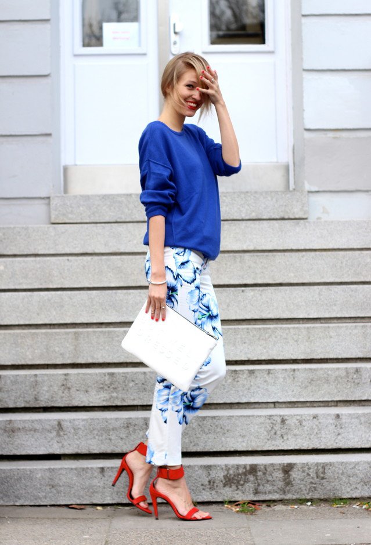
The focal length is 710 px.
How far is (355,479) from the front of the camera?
10.7 feet

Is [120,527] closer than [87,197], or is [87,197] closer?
[120,527]

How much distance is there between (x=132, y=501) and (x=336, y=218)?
2692mm

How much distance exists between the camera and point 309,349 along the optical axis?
3840 millimetres

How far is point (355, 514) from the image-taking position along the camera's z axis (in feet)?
10.1

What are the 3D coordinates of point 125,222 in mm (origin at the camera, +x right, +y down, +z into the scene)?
(-383, -318, 4578)

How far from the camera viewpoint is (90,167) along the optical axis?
5359mm

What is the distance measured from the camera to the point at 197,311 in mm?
2906

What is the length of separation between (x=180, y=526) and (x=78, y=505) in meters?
0.61

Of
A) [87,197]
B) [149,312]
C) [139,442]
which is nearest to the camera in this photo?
[149,312]

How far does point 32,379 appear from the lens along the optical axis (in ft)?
11.9

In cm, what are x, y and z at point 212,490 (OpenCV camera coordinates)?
(12, 99, 324)

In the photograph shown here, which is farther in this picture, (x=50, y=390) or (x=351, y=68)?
(x=351, y=68)

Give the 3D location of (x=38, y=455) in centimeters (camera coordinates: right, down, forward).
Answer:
(-71, 88, 343)

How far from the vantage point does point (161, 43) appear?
17.8 ft

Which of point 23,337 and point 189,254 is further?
point 23,337

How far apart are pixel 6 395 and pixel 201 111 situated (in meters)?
1.74

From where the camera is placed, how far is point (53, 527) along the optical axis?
2930mm

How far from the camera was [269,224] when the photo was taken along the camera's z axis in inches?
177

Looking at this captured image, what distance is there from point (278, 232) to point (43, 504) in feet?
7.08

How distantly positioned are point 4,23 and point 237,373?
9.87ft

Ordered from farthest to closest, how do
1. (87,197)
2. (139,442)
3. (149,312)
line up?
1. (87,197)
2. (139,442)
3. (149,312)

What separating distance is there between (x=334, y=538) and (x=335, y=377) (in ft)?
3.39
